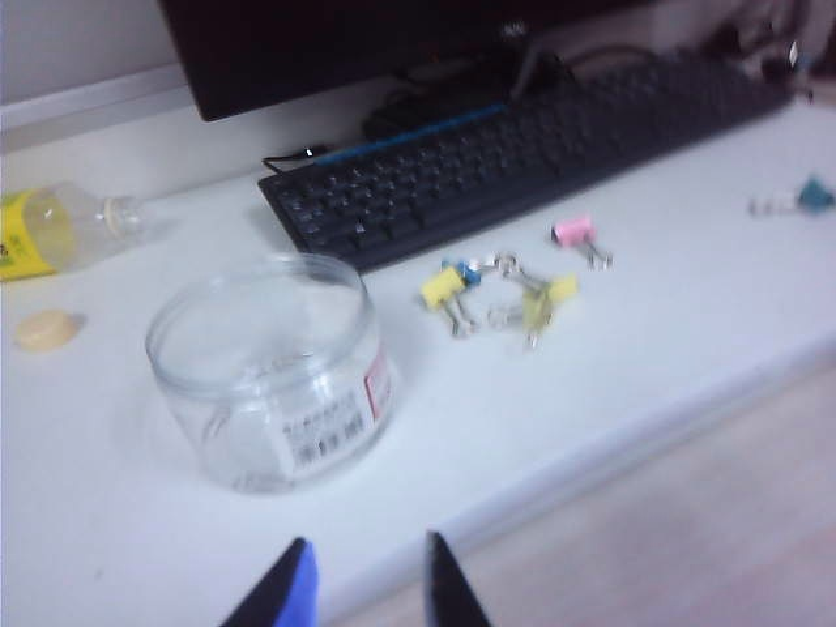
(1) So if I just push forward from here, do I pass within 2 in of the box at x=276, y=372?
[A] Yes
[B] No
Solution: B
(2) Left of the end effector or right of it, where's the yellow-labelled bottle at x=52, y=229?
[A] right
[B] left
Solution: B
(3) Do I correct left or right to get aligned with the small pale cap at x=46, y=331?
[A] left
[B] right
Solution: A
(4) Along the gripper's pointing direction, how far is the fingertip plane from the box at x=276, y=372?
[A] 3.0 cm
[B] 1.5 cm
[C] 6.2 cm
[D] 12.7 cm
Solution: D
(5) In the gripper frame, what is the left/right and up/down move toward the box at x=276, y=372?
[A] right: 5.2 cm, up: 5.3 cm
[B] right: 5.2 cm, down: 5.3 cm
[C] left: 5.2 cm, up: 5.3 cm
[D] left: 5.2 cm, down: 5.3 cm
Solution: D
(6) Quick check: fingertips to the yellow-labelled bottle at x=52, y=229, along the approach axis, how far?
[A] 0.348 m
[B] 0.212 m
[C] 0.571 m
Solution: A
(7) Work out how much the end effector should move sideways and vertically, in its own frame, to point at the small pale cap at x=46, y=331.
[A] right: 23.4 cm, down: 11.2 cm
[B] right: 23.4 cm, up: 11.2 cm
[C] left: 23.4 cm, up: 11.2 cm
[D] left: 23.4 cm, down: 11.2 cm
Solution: D
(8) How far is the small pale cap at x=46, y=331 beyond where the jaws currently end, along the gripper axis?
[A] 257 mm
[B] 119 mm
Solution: A
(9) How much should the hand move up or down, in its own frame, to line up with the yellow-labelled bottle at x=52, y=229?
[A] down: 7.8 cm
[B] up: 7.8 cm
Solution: A
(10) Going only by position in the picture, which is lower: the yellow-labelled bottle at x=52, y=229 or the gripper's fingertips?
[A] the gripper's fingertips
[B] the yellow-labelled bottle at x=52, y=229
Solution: A
